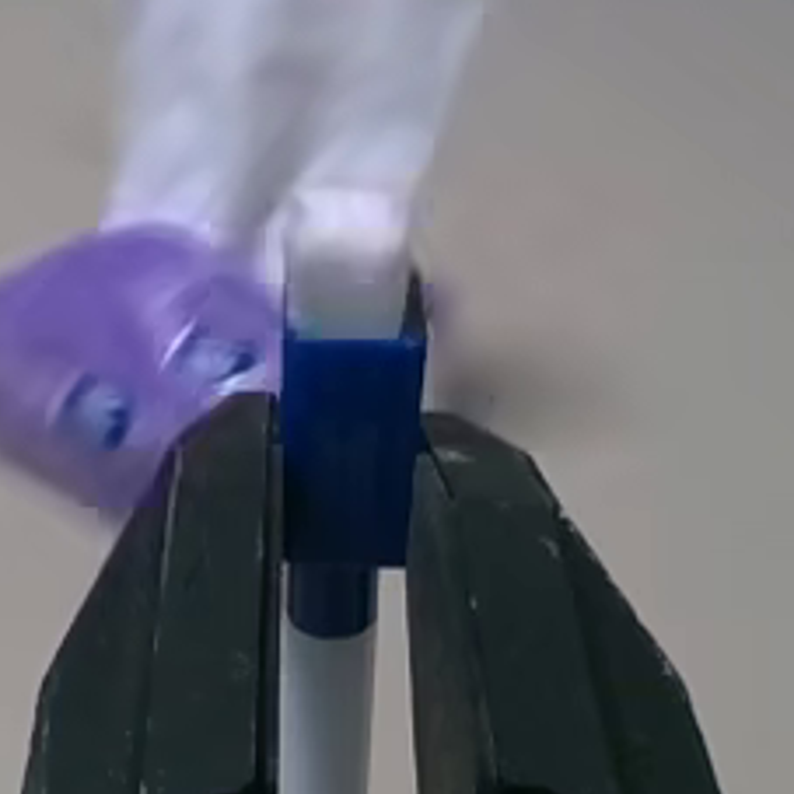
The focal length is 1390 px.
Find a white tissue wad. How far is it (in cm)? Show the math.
Location: (292, 68)
Edge pixels: (122, 69), (431, 147)
Size in the image = √((431 - 122)² + (147 - 69)²) = 319 px
Physical size ≈ 9.8 cm
Depth = focal length × physical size / size in the image = 1390 × 9.8 / 319 = 42.7 cm
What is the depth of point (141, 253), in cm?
42.0
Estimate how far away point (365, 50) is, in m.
0.394
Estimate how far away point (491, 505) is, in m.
0.111
